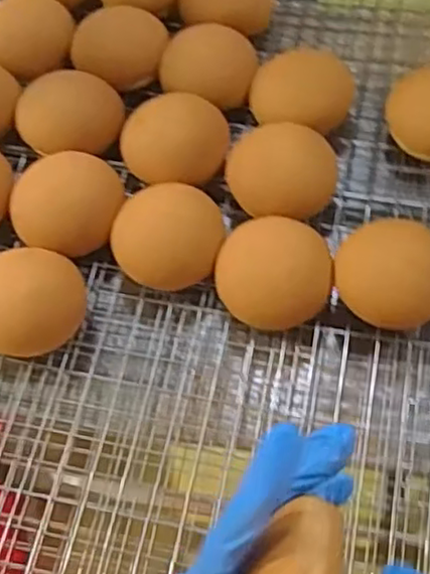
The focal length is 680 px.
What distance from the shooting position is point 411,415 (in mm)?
533

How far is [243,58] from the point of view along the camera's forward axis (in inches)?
27.26

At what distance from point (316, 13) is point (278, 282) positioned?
1.241 feet

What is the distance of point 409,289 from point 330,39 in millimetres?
349

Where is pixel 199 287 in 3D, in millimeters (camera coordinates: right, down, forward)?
(-13, 1, 601)

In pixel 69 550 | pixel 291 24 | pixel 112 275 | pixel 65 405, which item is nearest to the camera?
pixel 69 550

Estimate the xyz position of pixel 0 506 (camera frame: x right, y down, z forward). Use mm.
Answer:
(-165, 169, 533)

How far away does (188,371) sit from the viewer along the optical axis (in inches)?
22.69

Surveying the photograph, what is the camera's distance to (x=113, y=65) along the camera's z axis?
68.9 cm

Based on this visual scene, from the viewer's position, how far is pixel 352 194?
2.130 ft

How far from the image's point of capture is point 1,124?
0.696 metres

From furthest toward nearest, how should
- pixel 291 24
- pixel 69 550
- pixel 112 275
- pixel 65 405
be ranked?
pixel 291 24, pixel 112 275, pixel 65 405, pixel 69 550

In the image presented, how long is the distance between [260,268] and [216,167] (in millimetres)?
130

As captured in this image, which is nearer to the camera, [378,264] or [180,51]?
[378,264]

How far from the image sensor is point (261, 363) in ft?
1.923

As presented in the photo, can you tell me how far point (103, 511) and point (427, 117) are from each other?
0.453m

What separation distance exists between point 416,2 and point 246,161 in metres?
0.325

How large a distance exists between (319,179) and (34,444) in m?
0.328

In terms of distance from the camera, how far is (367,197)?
0.644m

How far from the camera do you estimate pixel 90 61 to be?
0.689 m

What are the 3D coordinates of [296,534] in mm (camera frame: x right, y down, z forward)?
(32, 98, 266)

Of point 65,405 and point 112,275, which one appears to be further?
point 112,275

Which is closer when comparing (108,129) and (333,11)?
(108,129)
